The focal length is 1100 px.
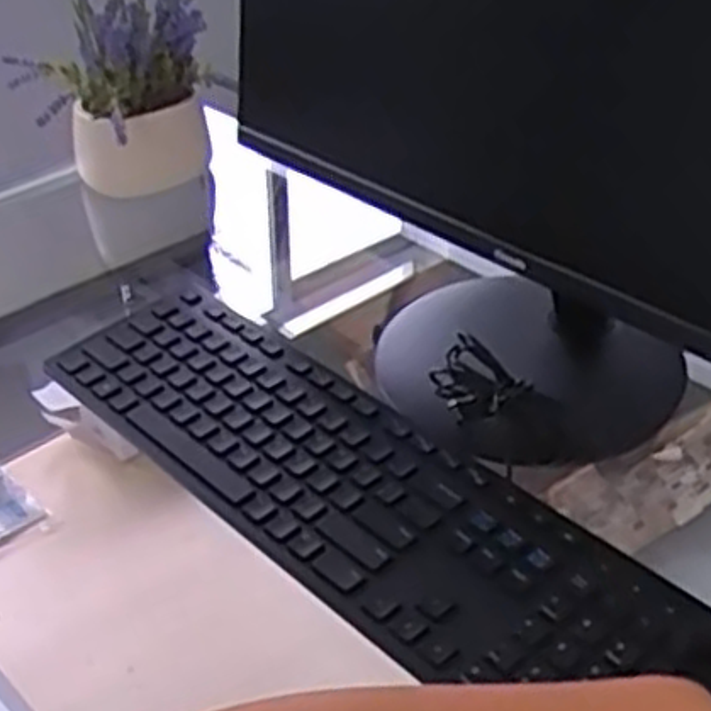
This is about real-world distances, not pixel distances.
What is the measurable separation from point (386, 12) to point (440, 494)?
0.722 metres

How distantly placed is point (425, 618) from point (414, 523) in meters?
0.066

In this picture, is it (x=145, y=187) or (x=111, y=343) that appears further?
(x=145, y=187)

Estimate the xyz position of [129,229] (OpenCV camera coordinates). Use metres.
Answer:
(-0.222, -0.124, 1.077)

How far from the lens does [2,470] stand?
3.565ft

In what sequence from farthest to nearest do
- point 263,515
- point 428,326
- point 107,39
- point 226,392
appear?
point 107,39 > point 428,326 > point 226,392 > point 263,515

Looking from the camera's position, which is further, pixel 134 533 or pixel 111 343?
pixel 134 533

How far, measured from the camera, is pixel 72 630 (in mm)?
958

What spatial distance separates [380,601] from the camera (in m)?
0.558

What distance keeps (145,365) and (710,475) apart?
147.9 cm

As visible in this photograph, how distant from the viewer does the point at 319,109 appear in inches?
50.05

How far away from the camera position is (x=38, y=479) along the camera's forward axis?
1.105 meters

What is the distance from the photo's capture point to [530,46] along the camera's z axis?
1.391 meters

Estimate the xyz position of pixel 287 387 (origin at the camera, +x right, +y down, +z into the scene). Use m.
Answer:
(-0.044, 0.021, 0.703)

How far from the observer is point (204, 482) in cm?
64.1

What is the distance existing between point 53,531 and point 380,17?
0.635 metres

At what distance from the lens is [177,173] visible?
0.998 meters

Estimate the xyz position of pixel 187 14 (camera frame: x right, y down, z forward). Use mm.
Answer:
(-160, -325, 1044)

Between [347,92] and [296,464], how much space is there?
2.386ft

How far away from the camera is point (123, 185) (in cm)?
100.9

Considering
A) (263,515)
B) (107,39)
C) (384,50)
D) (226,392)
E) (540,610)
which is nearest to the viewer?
(540,610)

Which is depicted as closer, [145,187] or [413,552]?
[413,552]

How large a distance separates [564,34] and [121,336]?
0.875 m
